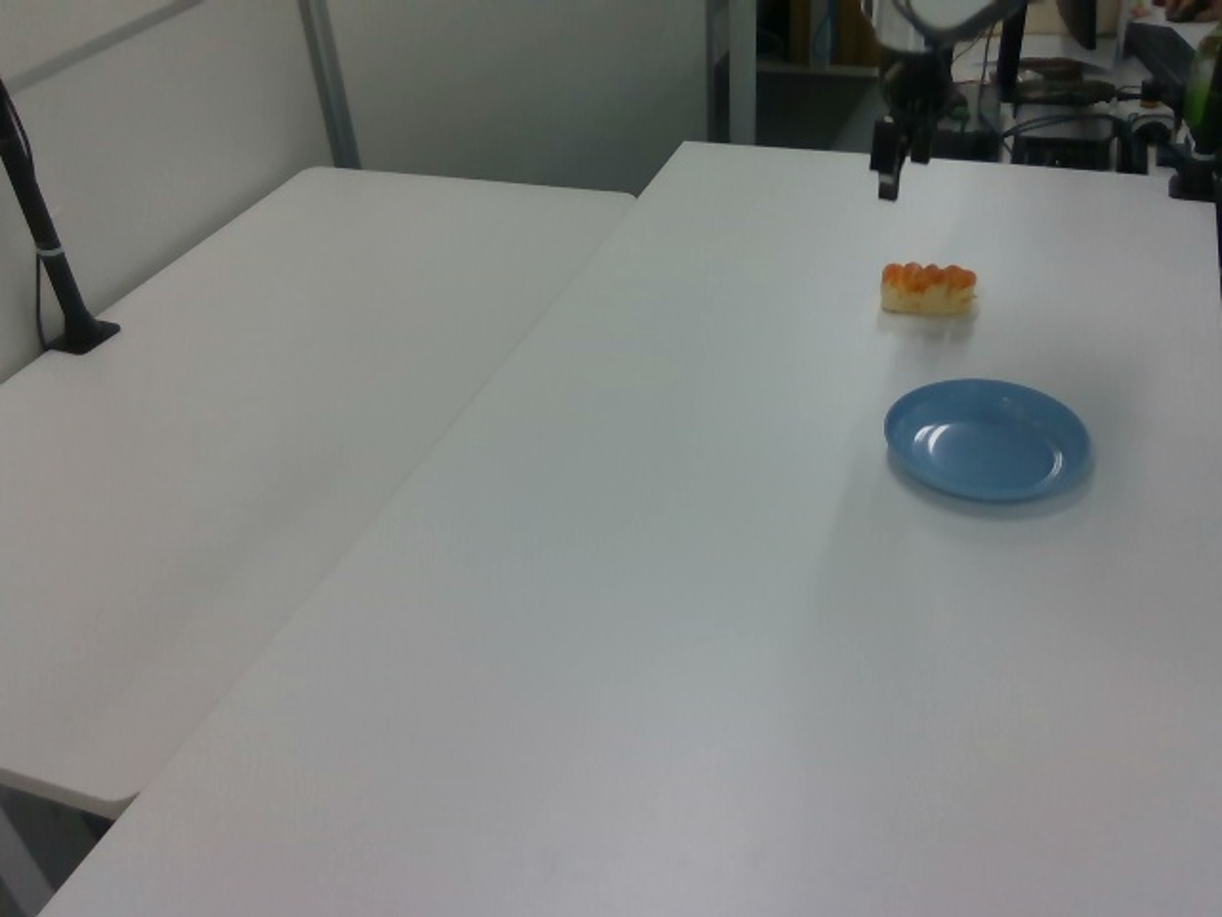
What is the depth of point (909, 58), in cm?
119.4
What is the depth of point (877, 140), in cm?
123.2
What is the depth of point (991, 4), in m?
1.015
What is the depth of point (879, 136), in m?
1.229
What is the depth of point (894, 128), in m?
1.215
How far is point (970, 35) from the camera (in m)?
1.052
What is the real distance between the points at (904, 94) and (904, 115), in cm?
2.2
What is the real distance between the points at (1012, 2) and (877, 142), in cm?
24.3
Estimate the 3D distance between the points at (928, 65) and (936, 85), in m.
0.025
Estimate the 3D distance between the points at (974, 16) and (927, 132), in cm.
29.7
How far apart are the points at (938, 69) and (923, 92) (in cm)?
2.6
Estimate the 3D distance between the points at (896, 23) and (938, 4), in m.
0.142
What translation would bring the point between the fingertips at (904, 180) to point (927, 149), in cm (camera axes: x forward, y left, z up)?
1.0, -2.9, 3.7
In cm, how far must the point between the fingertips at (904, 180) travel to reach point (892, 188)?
5.5
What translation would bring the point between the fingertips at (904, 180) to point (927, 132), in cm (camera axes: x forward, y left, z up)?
-0.2, -2.6, 5.4
